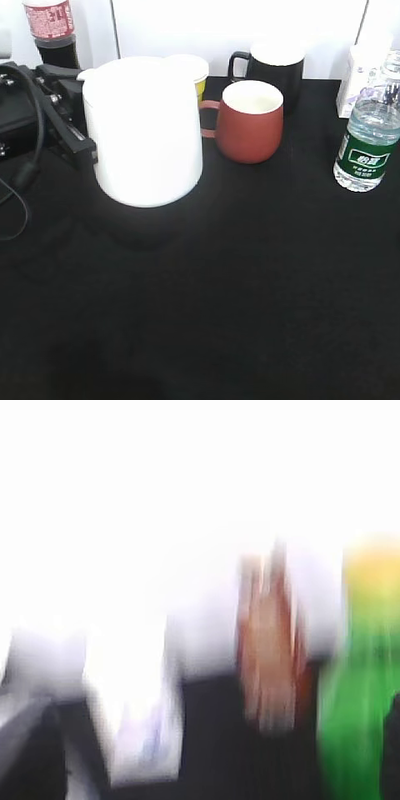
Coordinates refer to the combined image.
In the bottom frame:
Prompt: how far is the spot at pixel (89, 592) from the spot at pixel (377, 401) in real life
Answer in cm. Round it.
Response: Close to 26 centimeters.

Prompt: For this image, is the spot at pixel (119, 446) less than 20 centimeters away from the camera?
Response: no

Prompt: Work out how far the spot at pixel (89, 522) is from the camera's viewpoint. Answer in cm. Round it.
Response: It's 48 centimeters away.

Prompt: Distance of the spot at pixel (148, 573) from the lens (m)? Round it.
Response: Estimated at 0.50 meters.

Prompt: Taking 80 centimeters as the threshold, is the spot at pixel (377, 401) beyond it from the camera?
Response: no

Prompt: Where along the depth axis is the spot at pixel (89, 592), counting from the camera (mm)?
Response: About 510 millimeters from the camera.

